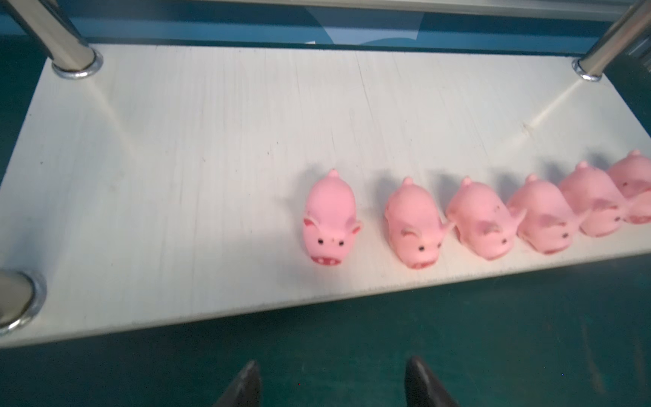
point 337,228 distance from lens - 5.5 in.
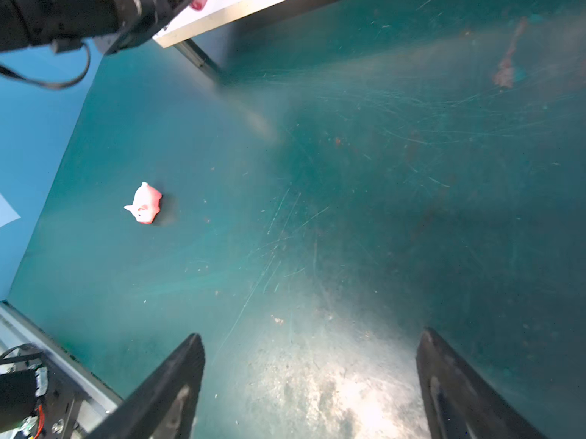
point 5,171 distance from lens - 20.8 in.
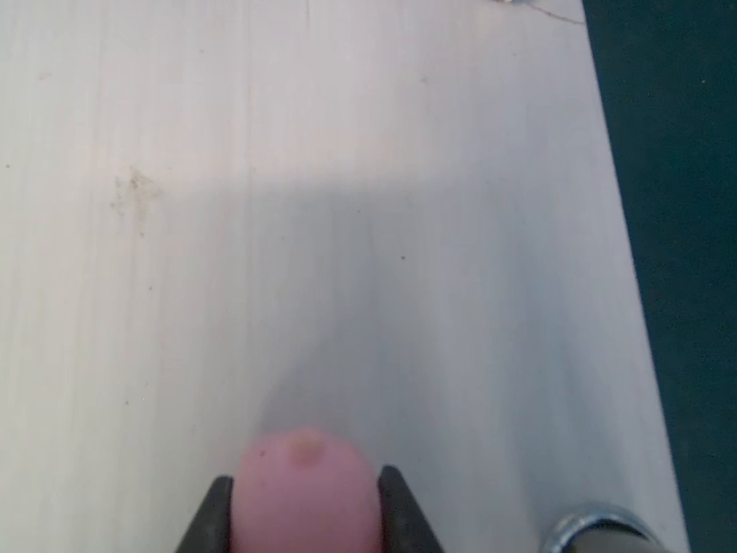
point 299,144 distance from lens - 4.5 in.
